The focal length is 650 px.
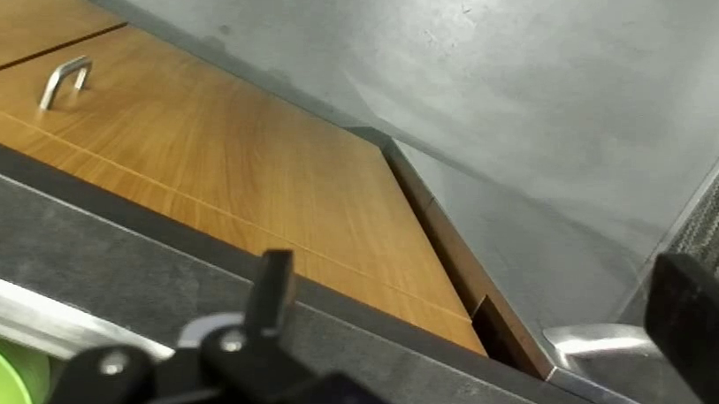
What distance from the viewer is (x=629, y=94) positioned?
1229mm

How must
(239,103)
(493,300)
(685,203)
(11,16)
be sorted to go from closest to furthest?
(493,300) → (11,16) → (239,103) → (685,203)

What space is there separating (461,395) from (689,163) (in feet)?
3.616

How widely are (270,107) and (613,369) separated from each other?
0.597 m

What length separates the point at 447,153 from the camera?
1212 mm

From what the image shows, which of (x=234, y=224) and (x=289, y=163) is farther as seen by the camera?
(x=289, y=163)

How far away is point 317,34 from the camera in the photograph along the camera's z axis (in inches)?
43.65

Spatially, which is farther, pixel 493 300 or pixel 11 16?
pixel 11 16

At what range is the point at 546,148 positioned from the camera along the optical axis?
1.240 m

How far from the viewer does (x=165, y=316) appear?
1.185 ft

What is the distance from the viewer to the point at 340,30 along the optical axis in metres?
1.112

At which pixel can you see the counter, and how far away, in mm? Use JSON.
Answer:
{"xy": [140, 267], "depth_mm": 349}

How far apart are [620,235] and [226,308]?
3.746ft

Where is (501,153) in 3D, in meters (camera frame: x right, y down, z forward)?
(0.268, -0.092, 1.228)

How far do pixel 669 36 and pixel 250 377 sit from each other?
128.4 cm

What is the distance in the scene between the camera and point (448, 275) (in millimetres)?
643

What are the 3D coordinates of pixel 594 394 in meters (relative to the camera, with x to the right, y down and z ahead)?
(0.164, 0.135, 0.454)

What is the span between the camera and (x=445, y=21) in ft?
3.723
